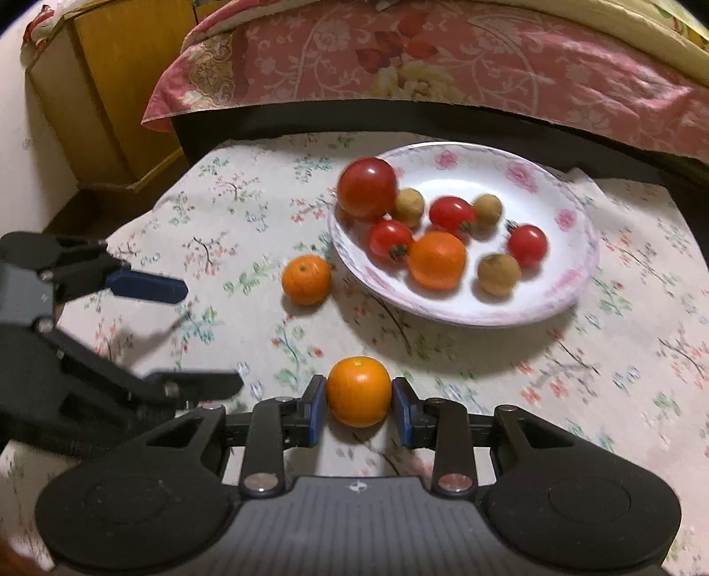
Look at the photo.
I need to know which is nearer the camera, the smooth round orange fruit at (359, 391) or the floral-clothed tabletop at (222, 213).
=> smooth round orange fruit
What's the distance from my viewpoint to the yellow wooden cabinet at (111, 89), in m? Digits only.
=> 0.473
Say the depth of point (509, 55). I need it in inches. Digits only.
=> 8.2
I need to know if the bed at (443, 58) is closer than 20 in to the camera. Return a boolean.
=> true
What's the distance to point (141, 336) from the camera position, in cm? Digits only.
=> 21.4
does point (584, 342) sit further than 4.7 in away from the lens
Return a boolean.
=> true
